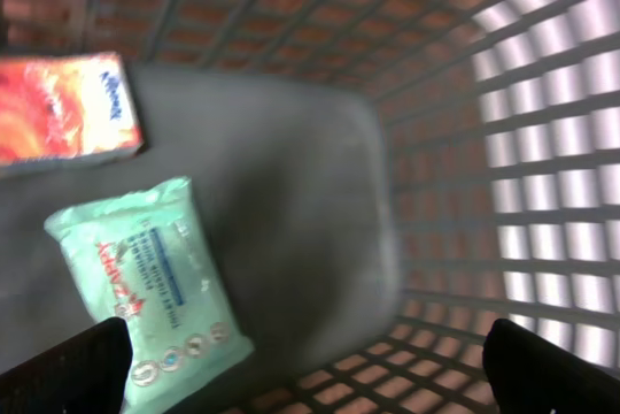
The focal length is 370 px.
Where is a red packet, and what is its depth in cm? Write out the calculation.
Pixel: (53, 110)
Edges: (43, 57), (57, 166)
Apparent size = sqrt((57 - 43)^2 + (166 - 57)^2) = 110 px
Actual size: about 5.6 cm
Depth = focal length * actual size / apparent size = 370 * 5.6 / 110 = 18.8 cm
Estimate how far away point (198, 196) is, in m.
0.26
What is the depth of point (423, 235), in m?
0.34
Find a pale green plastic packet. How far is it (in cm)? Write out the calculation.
Pixel: (130, 236)
Edges: (114, 198), (199, 388)
Apparent size = sqrt((199 - 114)^2 + (388 - 198)^2) = 208 px
Actual size: about 12.5 cm
Depth = focal length * actual size / apparent size = 370 * 12.5 / 208 = 22.2 cm
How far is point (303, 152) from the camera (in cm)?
30.8
